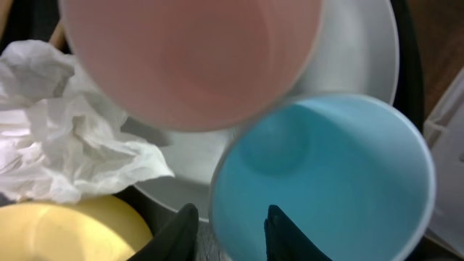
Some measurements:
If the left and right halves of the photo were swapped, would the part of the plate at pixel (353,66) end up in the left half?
yes
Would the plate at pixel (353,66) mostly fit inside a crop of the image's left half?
no
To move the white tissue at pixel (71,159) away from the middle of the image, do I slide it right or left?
left
